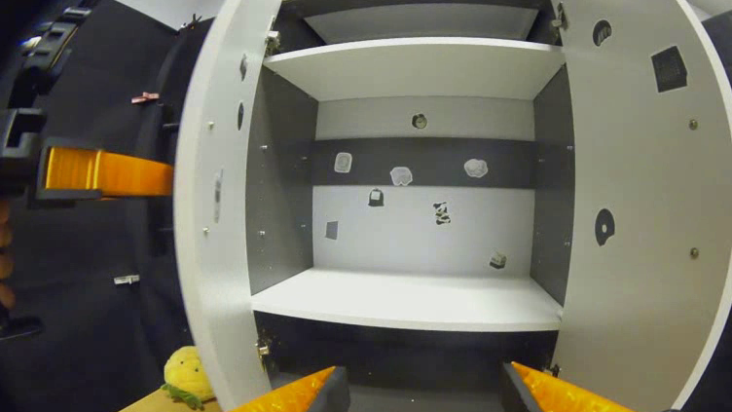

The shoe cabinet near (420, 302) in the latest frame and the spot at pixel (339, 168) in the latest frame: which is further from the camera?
The spot at pixel (339, 168) in the latest frame

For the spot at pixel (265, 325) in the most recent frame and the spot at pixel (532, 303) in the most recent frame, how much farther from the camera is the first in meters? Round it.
0.07 m

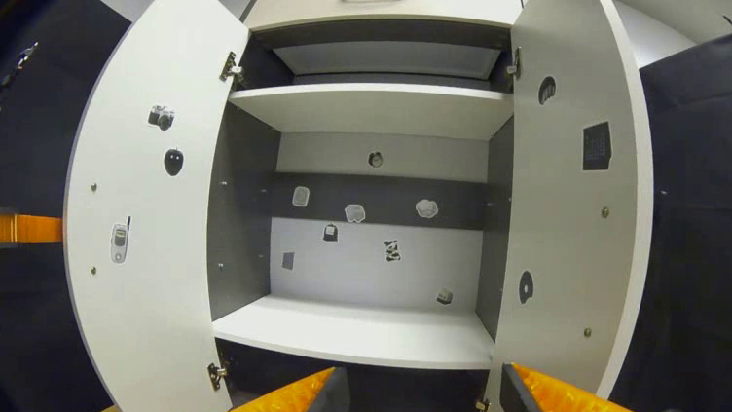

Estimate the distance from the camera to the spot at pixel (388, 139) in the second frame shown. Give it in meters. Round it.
0.72 m

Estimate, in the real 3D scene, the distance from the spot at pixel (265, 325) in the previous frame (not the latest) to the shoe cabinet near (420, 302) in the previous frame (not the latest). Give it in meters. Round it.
0.28 m

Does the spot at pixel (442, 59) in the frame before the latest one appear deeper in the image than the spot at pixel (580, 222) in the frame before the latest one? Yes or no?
Yes

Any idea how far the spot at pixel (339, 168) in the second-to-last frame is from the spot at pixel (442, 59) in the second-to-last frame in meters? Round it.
0.36 m

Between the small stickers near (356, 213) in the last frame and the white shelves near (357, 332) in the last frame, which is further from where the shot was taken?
The small stickers

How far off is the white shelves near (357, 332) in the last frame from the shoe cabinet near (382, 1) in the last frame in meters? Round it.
0.69 m

